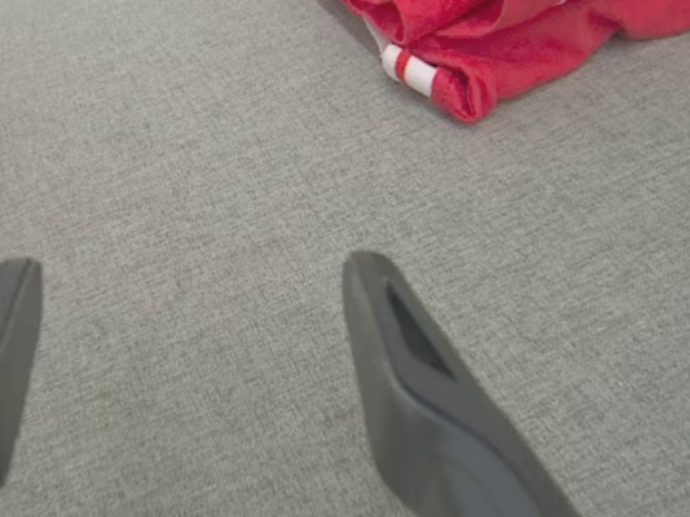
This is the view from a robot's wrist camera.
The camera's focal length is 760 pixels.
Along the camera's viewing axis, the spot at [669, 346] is 7.2 inches out.
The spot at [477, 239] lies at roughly 8.1 inches from the camera.
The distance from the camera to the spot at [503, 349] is 7.2 inches.
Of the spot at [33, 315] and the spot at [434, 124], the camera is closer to the spot at [33, 315].
